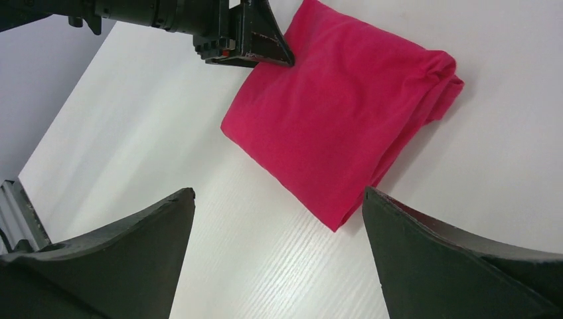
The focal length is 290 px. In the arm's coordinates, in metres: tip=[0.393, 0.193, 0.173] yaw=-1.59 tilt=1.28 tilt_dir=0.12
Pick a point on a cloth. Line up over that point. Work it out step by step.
Cloth: pixel (325, 116)
Going straight down, the gripper lands at: (348, 230)
Offset right in the picture ≈ -0.007 m
Offset up in the picture ≈ 0.115 m
Picture right, in the arm's axes = (cos(yaw), sin(yaw)) = (cos(-1.59), sin(-1.59)) = (-0.019, -1.000)
Picture up, in the arm's axes = (-sin(yaw), cos(yaw)) = (1.000, -0.019)
Move = offset right × picture right + offset up × picture up = -0.007 × (-0.019, -1.000) + 0.115 × (1.000, -0.019) = (0.115, 0.005) m
Goal = tip + move = (0.393, 0.193) + (0.115, 0.005) = (0.508, 0.198) m
Distance to move = √(0.115² + 0.005²) = 0.115 m
Lined up to begin with (within 0.02 m)? 0.115 ≥ 0.02, so no
